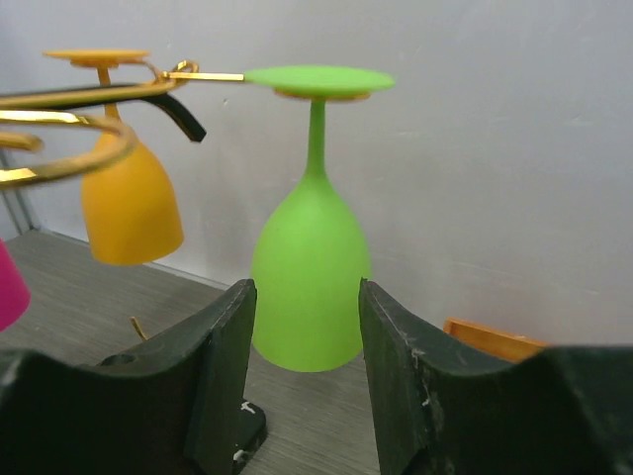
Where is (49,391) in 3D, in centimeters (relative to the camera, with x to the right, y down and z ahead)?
(-2.6, 1.5, 3.9)

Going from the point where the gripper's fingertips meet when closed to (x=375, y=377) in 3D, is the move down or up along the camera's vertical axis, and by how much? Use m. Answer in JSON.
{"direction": "down", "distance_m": 0.021}

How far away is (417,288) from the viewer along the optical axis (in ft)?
1.326

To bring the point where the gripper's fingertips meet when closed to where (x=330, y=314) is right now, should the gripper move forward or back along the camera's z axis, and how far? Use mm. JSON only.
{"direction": "forward", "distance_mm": 70}

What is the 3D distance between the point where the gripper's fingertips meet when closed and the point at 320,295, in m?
0.066

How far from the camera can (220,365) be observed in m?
0.093

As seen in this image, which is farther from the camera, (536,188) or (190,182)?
(190,182)

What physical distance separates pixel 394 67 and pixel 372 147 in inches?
2.81

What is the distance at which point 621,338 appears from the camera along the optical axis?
1.088 feet

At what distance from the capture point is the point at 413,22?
0.302 metres

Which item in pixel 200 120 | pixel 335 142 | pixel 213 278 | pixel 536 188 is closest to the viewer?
pixel 536 188

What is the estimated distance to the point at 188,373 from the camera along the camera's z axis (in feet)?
0.231

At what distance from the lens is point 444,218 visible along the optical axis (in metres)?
0.360

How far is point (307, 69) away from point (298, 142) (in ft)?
0.617

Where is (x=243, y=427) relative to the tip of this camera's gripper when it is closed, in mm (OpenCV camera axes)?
(-52, 130, 160)

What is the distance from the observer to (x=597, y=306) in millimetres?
330

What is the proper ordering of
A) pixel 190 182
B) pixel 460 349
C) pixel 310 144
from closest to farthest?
pixel 460 349 → pixel 310 144 → pixel 190 182

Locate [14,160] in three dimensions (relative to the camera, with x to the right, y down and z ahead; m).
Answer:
(-0.505, -0.138, 0.654)

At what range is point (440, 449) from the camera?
0.063 m

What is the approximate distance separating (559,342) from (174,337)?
0.380 metres

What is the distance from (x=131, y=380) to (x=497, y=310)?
0.386m

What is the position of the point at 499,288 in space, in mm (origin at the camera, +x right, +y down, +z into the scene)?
(178, 44, 363)

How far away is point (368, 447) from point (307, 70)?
0.928 ft

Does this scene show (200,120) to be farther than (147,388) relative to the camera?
Yes

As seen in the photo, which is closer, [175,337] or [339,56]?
[175,337]

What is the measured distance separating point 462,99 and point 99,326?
45.0 cm

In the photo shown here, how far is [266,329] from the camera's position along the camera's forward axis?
0.229 metres
